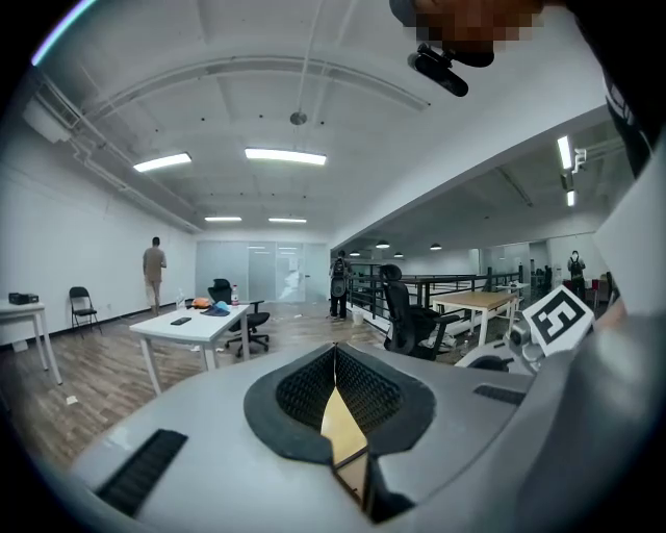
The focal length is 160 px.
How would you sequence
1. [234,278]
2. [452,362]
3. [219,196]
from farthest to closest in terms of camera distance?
[234,278]
[219,196]
[452,362]

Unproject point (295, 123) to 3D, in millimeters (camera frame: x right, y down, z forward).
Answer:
(-468, -1696, 1451)

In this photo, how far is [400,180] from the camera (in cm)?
230.6

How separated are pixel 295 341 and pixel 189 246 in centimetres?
571.4

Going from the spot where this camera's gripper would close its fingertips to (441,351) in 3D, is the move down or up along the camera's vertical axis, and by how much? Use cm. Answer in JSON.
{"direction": "down", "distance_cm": 66.9}

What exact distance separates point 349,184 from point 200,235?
581.9 centimetres

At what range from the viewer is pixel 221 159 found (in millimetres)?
2777

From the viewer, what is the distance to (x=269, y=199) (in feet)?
16.705

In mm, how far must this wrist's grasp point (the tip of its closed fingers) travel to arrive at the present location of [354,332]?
2998

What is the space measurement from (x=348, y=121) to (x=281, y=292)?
18.108 feet

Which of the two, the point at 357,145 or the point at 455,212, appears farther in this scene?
the point at 455,212

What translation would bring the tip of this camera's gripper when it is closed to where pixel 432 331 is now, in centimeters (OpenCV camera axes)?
(83.3, 50.8, 106.0)

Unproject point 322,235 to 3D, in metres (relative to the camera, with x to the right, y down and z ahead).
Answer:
(-0.513, -1.261, 6.370)

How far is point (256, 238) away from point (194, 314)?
5234mm

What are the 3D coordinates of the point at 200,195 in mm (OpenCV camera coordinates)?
(-4575, -2433, 4127)

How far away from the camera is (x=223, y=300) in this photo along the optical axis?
2038mm

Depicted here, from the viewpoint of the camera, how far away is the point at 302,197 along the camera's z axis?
512.8 cm

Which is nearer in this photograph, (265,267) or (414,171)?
(414,171)

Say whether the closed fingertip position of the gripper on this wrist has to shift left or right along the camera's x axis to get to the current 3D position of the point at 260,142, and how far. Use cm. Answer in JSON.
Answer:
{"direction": "left", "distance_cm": 149.5}

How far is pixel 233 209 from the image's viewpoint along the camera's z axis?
208.40 inches

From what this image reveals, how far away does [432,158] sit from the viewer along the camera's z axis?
1.632m

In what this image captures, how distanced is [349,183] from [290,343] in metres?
4.290

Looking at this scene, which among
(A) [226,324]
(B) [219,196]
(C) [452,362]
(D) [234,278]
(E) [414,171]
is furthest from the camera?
(D) [234,278]

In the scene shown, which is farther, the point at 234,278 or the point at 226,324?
the point at 234,278

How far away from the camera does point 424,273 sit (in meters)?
6.001

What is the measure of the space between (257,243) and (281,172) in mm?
2998

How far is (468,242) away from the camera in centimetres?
523.8
